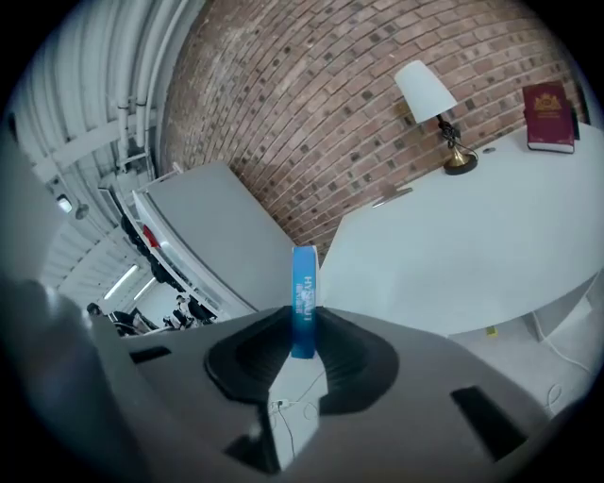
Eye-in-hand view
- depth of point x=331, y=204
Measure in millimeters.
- around 764 mm
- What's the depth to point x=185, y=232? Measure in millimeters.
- around 526 mm
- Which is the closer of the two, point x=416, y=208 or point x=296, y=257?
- point x=296, y=257
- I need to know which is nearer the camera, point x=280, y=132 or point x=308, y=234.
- point x=280, y=132
